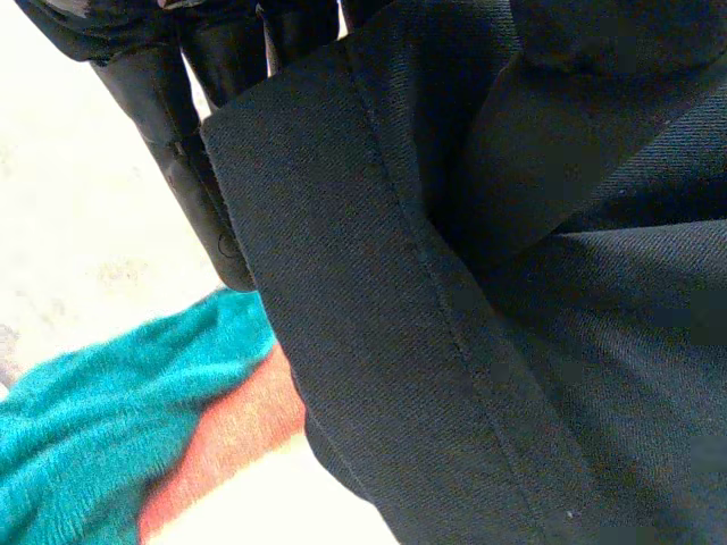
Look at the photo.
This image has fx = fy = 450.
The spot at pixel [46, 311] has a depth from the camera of 575 mm.
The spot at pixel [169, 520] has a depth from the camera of 242 mm.
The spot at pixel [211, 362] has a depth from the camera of 337 mm.
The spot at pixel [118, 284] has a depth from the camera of 598 mm.
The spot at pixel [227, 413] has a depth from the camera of 302 mm.
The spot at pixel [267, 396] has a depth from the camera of 299 mm.
